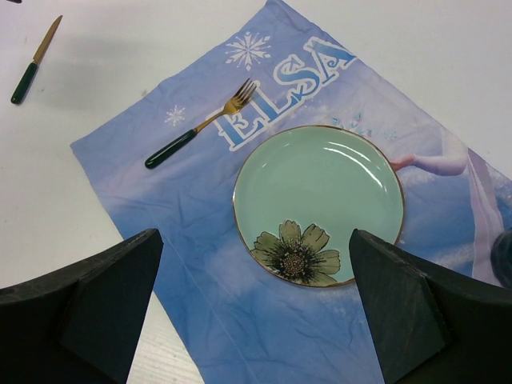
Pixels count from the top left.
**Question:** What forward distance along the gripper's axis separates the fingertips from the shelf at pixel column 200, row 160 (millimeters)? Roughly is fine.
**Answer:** I don't see any shelf in this image.

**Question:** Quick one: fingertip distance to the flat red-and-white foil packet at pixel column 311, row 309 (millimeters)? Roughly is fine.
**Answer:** I don't see the flat red-and-white foil packet anywhere in the frame.

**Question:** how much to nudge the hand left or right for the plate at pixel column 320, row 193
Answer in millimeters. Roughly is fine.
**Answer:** My estimate is 81 mm right.

